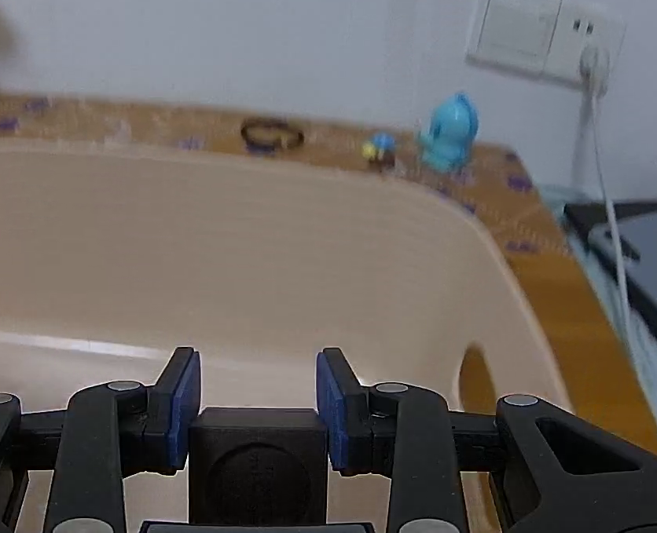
What's the camera depth reading for the surface at (364,108)?
58.4 cm
Estimate the distance from the camera to the surface at (364,1).
51.4 cm
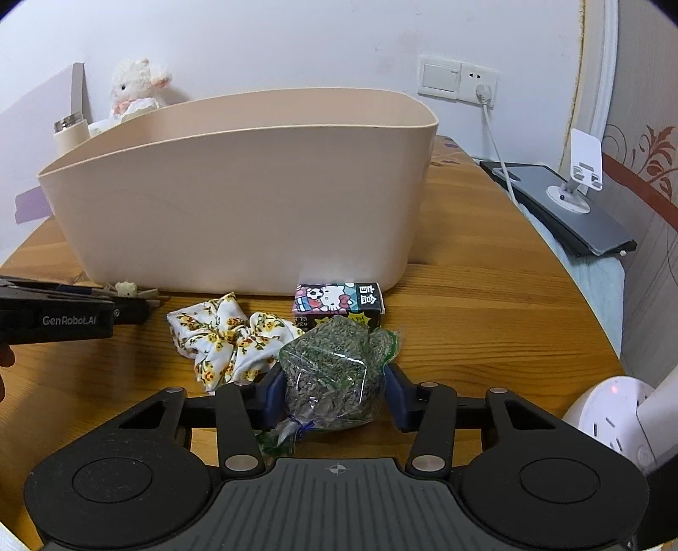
What's the camera depth reading for the surface at (266,352)?
15.7 cm
Estimate the distance from the camera to the surface at (164,61).
45.9 cm
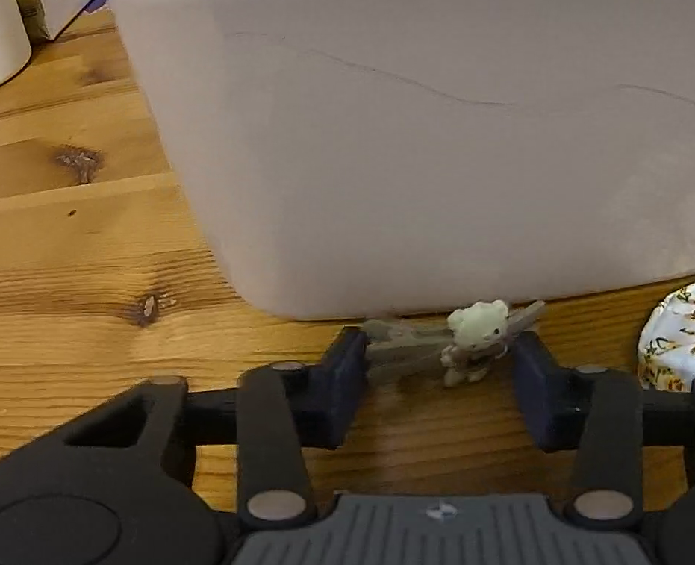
What's the camera depth reading for the surface at (144,418)?
9.6 cm
Estimate the distance from the camera to the surface at (431,158).
11.5 cm
